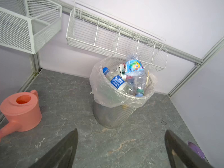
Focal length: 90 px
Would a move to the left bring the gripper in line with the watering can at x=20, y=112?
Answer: yes
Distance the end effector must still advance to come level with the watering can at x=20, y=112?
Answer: 182 millimetres forward.
